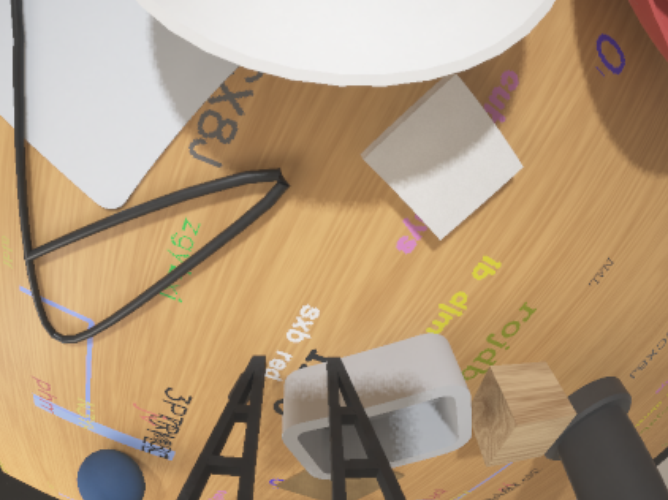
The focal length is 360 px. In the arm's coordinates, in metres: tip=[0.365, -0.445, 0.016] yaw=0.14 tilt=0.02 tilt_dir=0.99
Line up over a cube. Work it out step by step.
Cube: pixel (518, 412)
Where the gripper would land: (297, 288)
Error right in the image ≈ 0.118 m
Error up in the image ≈ -0.056 m
Image right, in the arm's axes = (cos(yaw), sin(yaw)) = (cos(0.14), sin(0.14)) = (0.990, 0.140)
Image up, in the arm's axes = (-sin(yaw), cos(yaw)) = (-0.140, 0.990)
Move = error right × image right + error up × image up = 0.118 × (0.990, 0.140) + (-0.056) × (-0.140, 0.990) = (0.125, -0.039) m
Target = tip + move = (0.365, -0.445) + (0.125, -0.039) = (0.490, -0.484) m
Distance to move = √(0.125² + (-0.039)²) = 0.131 m
Lined up before moving (within 0.02 m)? 0.131 ≥ 0.02, so no
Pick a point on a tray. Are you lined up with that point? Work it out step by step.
Tray: pixel (383, 391)
Where the gripper would land: (297, 288)
Error right in the image ≈ 0.039 m
Error up in the image ≈ -0.038 m
Image right, in the arm's axes = (cos(yaw), sin(yaw)) = (cos(0.14), sin(0.14)) = (0.990, 0.140)
Image up, in the arm's axes = (-sin(yaw), cos(yaw)) = (-0.140, 0.990)
Move = error right × image right + error up × image up = 0.039 × (0.990, 0.140) + (-0.038) × (-0.140, 0.990) = (0.044, -0.032) m
Target = tip + move = (0.365, -0.445) + (0.044, -0.032) = (0.409, -0.477) m
Distance to move = √(0.044² + (-0.032)²) = 0.054 m
Lined up (within 0.02 m)? 0.054 ≥ 0.02, so no
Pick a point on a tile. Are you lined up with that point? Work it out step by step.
Tile: pixel (444, 155)
Where the gripper would land: (297, 288)
Error right in the image ≈ 0.053 m
Error up in the image ≈ 0.064 m
Image right, in the arm's axes = (cos(yaw), sin(yaw)) = (cos(0.14), sin(0.14)) = (0.990, 0.140)
Image up, in the arm's axes = (-sin(yaw), cos(yaw)) = (-0.140, 0.990)
Move = error right × image right + error up × image up = 0.053 × (0.990, 0.140) + 0.064 × (-0.140, 0.990) = (0.044, 0.071) m
Target = tip + move = (0.365, -0.445) + (0.044, 0.071) = (0.409, -0.374) m
Distance to move = √(0.044² + 0.071²) = 0.084 m
Lined up (within 0.02 m)? 0.084 ≥ 0.02, so no
